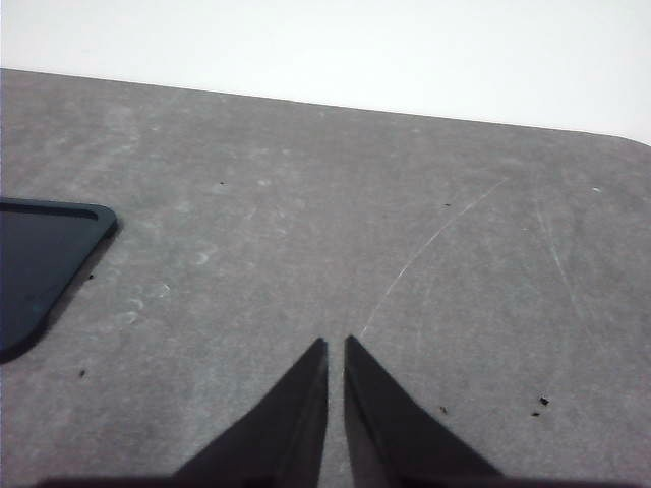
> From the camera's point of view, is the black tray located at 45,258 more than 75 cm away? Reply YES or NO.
NO
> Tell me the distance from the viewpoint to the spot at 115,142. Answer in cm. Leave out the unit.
50.3
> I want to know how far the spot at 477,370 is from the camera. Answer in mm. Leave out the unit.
287
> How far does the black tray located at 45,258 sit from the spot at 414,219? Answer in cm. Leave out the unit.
30.4
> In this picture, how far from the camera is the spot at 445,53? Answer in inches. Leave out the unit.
26.2
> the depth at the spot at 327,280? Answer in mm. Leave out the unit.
345
